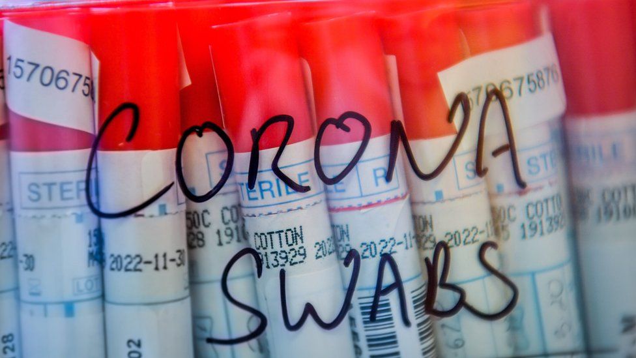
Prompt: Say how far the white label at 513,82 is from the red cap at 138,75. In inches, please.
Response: 2.3 inches

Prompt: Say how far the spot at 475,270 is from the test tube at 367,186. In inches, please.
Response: 0.9 inches

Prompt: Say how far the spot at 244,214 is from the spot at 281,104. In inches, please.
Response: 0.7 inches

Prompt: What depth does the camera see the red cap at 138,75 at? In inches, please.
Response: 4.7 inches

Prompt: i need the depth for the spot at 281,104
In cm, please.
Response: 11.9 centimeters

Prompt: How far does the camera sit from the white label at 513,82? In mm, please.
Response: 123 millimeters

